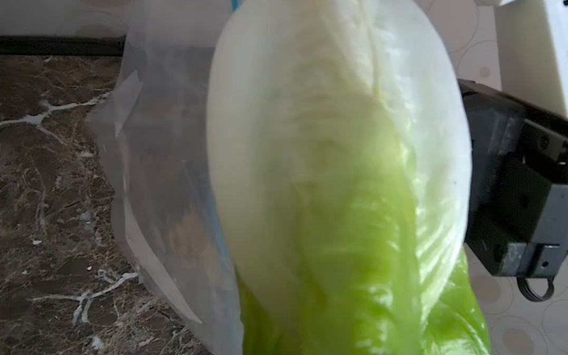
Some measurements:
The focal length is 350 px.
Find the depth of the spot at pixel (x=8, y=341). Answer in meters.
0.392 meters
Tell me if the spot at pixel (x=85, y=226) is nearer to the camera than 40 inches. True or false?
true
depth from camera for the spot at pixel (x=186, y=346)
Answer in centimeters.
45.7 centimeters
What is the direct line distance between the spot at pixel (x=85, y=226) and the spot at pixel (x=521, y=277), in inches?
18.4 inches
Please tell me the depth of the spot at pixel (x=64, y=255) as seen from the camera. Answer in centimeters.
44.5 centimeters
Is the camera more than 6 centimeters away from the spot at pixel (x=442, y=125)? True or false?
true
